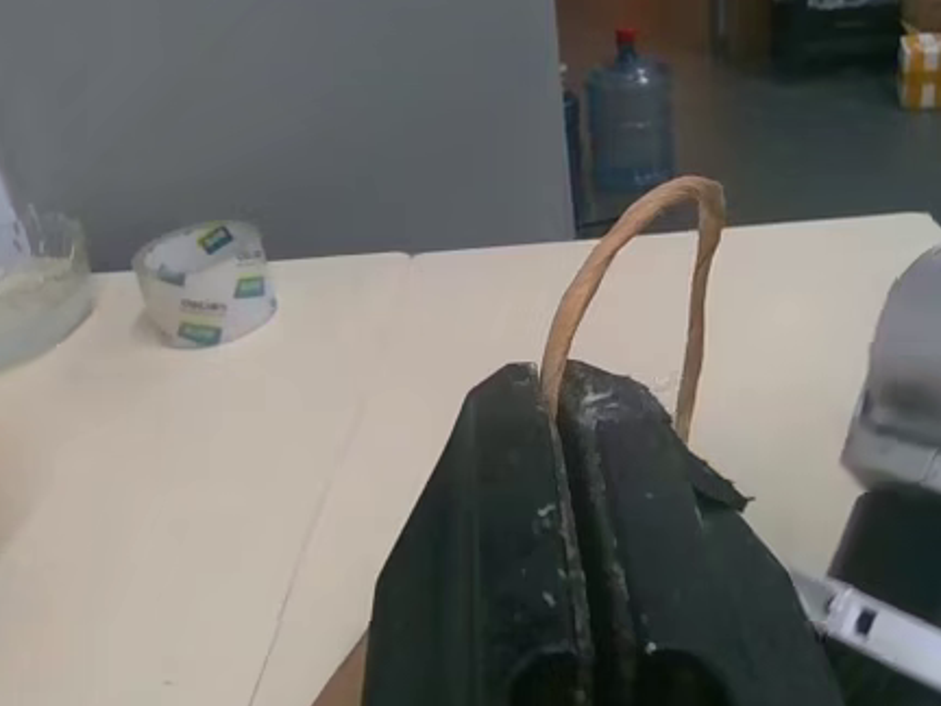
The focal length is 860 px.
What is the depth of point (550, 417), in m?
0.078
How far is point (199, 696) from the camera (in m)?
0.350
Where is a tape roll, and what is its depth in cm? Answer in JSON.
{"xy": [205, 275], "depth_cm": 57.4}
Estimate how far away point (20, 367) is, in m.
0.606
